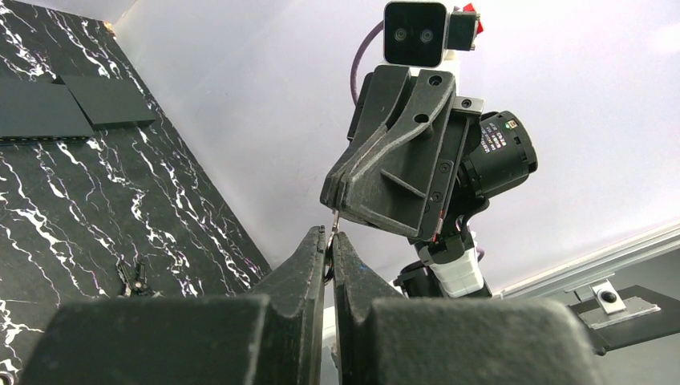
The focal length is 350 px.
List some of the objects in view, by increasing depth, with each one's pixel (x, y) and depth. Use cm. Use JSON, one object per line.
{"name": "black box", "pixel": [30, 111], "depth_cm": 51.6}
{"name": "black box", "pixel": [107, 103], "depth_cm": 65.4}

